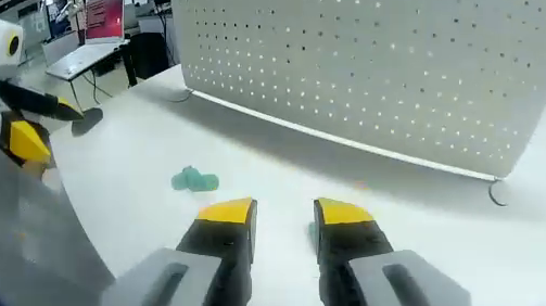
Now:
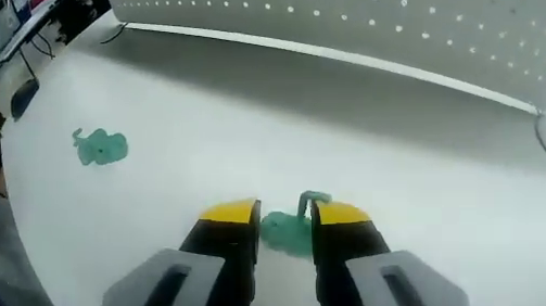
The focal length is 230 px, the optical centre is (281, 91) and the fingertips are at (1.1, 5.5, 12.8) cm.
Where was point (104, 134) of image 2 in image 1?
[197, 171]
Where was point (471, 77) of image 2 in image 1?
[441, 157]
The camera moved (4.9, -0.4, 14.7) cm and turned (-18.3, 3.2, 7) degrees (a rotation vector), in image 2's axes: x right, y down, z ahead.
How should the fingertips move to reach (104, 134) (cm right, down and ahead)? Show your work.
Same point in image 1: (197, 171)
Lens distortion: too large to triangulate
Estimated depth ≈ 17.5 cm
Right of the camera ≈ -17.6 cm
Down from the camera ≈ 4.2 cm
From the fingertips = (right, down, depth) − fingertips = (-17.6, 4.2, 17.5) − (1.1, 5.5, 12.8) = (-18.7, -1.3, 4.7) cm
Would the fingertips close on that exact spot? no
